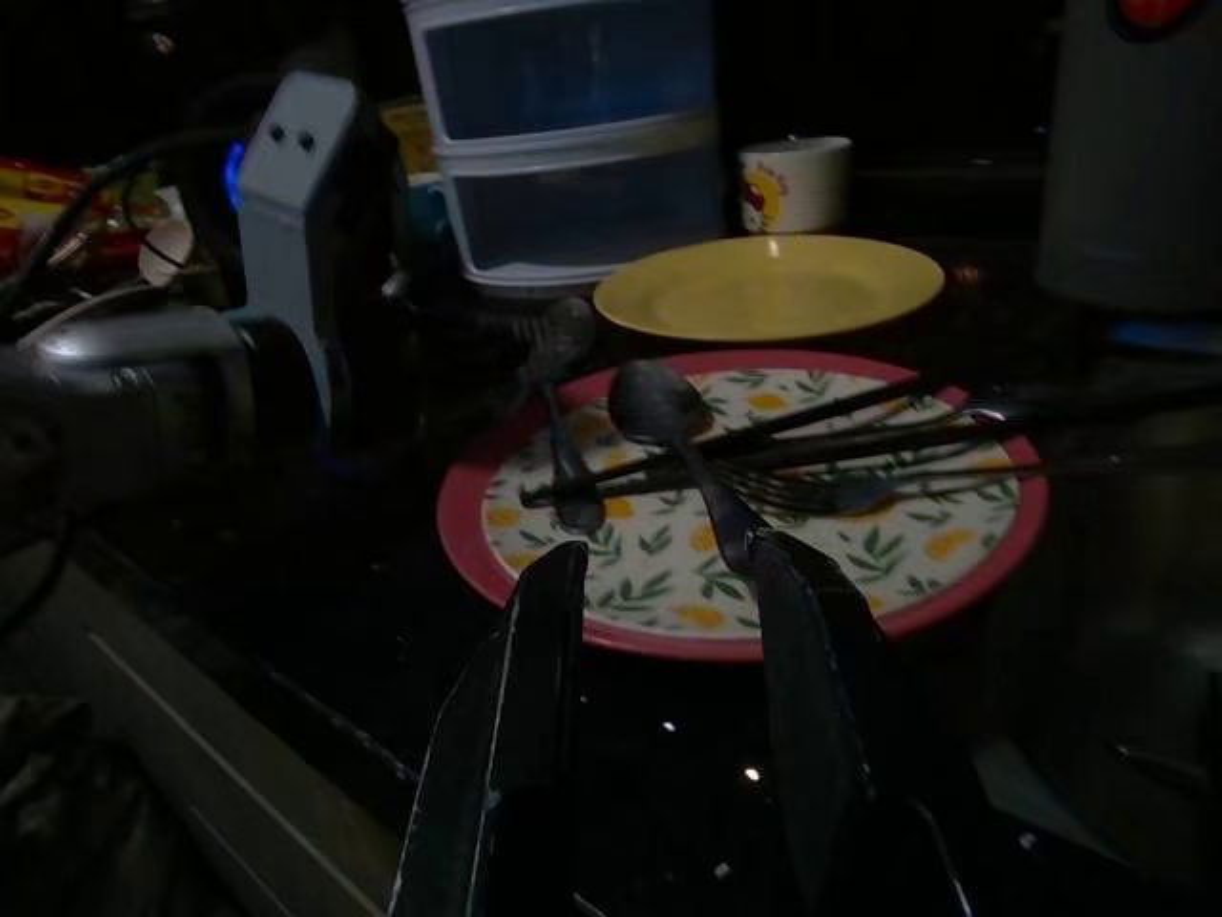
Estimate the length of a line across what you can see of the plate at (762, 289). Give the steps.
Real size: about 20.9 cm
Edges: (594, 298), (943, 280)
Apparent size = sqrt((943 - 594)^2 + (298 - 280)^2) = 349 px
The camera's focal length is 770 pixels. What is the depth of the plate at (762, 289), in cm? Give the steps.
Distance from the camera = focal length * real size / apparent size = 770 * 20.9 / 349 = 46.1 cm
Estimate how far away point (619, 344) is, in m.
0.462
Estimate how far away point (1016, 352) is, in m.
0.391
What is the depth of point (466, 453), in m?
0.324
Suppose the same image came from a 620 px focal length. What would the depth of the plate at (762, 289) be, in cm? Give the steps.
Distance from the camera = focal length * real size / apparent size = 620 * 20.9 / 349 = 37.1 cm
